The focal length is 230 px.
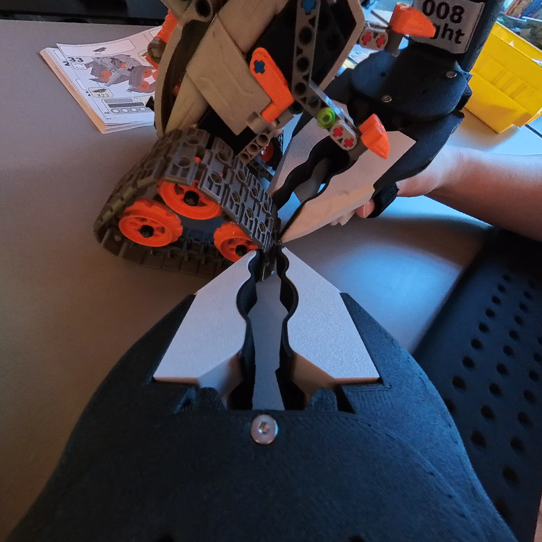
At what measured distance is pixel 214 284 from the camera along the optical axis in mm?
101

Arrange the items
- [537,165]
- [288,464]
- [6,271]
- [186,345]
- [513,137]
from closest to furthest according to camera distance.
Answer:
1. [288,464]
2. [186,345]
3. [6,271]
4. [537,165]
5. [513,137]

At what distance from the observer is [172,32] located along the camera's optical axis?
0.303 feet

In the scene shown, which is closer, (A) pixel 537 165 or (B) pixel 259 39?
(B) pixel 259 39

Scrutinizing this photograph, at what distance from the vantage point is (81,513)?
0.130ft

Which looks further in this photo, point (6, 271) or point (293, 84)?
point (6, 271)

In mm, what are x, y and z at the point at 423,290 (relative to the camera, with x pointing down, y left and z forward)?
(19, -148, 221)

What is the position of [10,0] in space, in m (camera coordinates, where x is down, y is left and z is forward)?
(-0.296, 0.285, 0.249)

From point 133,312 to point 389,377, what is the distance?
0.472 ft

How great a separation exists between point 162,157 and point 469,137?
585mm

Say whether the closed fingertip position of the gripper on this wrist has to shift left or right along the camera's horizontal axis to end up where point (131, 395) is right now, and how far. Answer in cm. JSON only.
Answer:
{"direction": "left", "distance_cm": 3.6}

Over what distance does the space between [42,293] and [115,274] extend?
0.04 m

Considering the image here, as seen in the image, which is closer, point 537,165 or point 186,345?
point 186,345

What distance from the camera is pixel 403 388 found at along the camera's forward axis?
2.43 inches

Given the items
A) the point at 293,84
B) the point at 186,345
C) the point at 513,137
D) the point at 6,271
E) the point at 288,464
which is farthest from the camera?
the point at 513,137

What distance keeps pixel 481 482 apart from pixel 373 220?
21.5 cm

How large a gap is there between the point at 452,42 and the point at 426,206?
0.598 feet

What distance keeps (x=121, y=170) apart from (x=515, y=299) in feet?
1.24

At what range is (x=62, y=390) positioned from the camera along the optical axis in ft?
0.39

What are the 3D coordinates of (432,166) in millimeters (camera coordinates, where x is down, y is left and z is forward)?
(-96, -148, 209)

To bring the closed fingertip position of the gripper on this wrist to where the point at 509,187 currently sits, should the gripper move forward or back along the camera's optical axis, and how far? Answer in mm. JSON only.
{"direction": "forward", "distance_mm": 81}

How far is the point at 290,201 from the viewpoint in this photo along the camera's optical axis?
0.23 meters

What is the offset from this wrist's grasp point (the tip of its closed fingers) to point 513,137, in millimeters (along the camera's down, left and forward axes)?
(-290, -554, 366)

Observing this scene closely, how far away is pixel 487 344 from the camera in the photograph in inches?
7.26

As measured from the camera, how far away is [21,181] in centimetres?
16.2

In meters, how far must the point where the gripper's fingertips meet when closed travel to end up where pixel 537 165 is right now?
0.29

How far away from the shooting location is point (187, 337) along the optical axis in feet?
0.25
